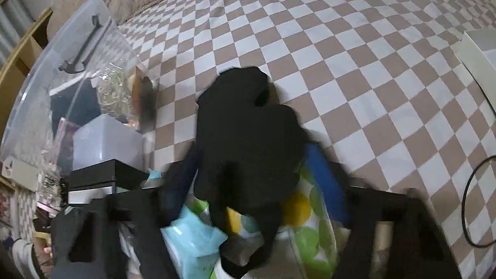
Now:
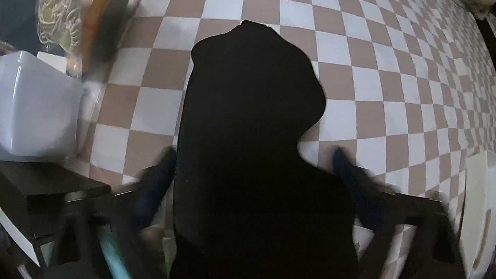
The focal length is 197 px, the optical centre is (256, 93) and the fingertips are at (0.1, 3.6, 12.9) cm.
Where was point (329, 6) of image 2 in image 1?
[266, 28]
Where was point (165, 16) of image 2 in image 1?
[176, 83]
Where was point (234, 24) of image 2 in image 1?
[213, 70]
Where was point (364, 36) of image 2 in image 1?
[295, 30]
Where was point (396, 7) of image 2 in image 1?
out of view
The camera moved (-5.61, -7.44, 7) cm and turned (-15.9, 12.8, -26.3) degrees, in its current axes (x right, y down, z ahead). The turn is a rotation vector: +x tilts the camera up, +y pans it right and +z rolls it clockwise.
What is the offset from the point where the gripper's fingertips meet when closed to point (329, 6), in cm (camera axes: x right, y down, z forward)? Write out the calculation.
In image 1: (266, 28)
Lens distortion: too large to triangulate
Depth by eye ≈ 16.8 cm
Right of the camera ≈ 7.1 cm
Down from the camera ≈ -8.4 cm
Offset = (right, down, depth) - fingertips = (7.1, -8.4, 16.8) - (0.1, 3.6, 12.9) = (7.0, -12.0, 3.9) cm
Between the fingers? no
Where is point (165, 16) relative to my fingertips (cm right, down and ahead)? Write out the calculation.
In image 1: (176, 83)
Lens distortion: too large to triangulate
Depth by eye ≈ 13.6 cm
Right of the camera ≈ -7.2 cm
Down from the camera ≈ -6.1 cm
Offset = (right, down, depth) - fingertips = (-7.2, -6.1, 13.6) - (0.1, 3.6, 12.9) = (-7.3, -9.7, 0.7) cm
Between the fingers? no
